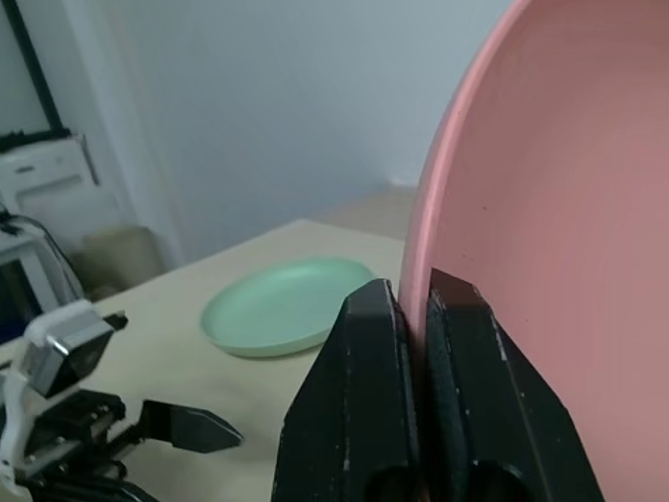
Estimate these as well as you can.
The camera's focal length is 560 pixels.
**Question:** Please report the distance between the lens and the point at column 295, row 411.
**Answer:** 7 cm.

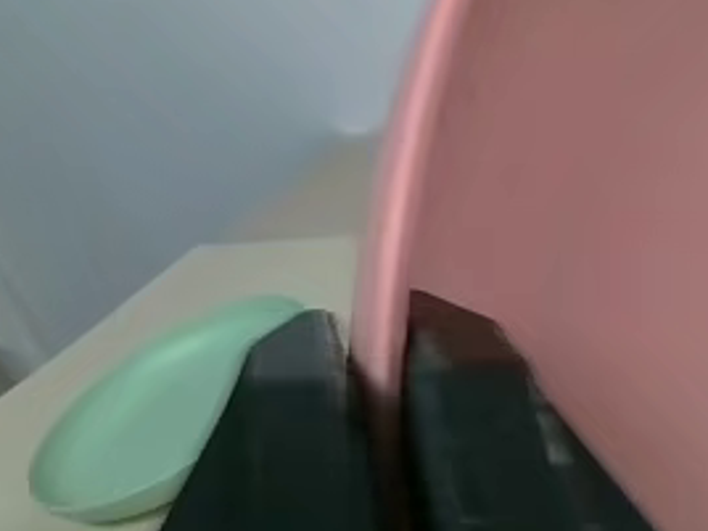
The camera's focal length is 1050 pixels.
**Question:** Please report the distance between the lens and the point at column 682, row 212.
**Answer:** 14 cm.

